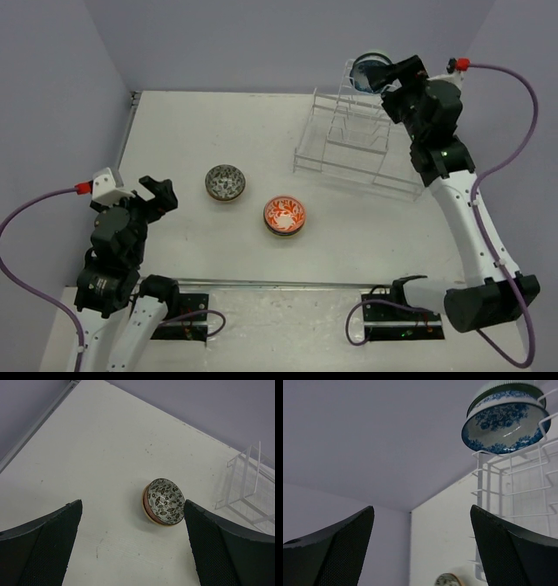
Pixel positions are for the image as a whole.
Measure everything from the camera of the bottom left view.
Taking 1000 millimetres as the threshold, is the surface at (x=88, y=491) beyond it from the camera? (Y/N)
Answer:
N
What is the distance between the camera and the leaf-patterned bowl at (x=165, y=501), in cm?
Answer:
45.8 centimetres
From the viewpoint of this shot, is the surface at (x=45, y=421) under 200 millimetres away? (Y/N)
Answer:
N
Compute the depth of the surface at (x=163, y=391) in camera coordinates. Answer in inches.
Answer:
24.9 inches
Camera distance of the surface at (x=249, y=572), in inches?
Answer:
2.3 inches
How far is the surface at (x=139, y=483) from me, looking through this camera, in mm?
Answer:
482 millimetres
